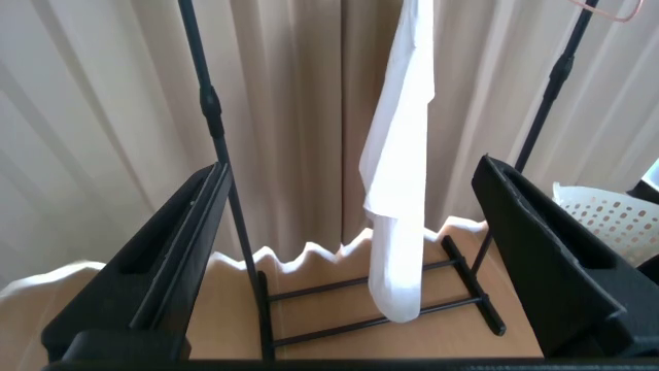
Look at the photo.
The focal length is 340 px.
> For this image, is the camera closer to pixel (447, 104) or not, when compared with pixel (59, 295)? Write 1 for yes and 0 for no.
1
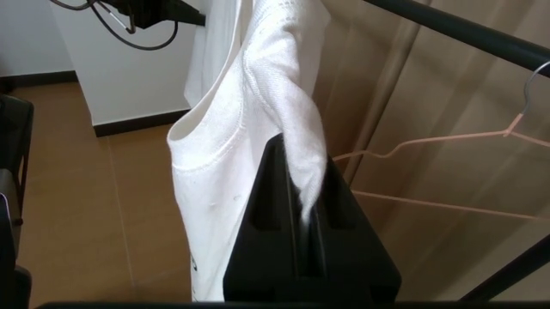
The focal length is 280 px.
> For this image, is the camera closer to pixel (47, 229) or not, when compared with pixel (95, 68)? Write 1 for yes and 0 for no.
1
